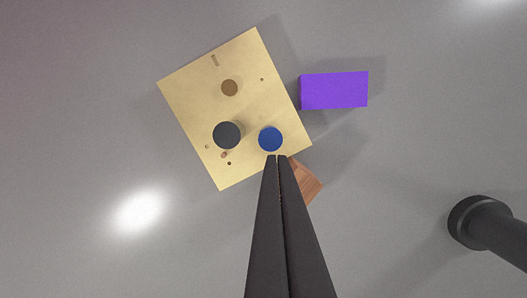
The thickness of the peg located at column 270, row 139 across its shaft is 0.031 m.
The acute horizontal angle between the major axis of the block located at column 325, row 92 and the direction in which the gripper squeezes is 4°.
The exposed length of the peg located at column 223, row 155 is 0.010 m.
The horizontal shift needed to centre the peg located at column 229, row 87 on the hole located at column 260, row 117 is 0.057 m.
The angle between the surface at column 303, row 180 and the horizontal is 0°.
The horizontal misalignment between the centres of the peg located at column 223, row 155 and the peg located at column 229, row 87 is 0.092 m.
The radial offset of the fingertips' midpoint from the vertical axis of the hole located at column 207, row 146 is 0.090 m.
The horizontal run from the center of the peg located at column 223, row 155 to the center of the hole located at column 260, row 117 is 0.073 m.
